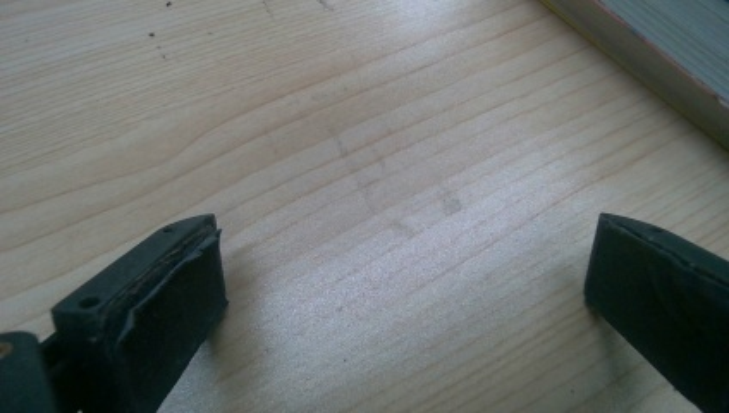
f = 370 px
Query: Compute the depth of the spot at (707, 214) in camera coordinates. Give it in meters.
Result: That's 0.106 m.
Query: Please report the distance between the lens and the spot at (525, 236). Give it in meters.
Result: 0.104 m, roughly.
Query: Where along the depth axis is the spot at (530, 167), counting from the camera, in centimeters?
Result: Somewhere near 11.3 cm.
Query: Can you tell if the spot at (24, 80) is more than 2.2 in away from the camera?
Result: Yes
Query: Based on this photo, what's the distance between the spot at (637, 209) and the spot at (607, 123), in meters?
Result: I get 0.031 m.
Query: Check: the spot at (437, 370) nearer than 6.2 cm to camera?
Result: No
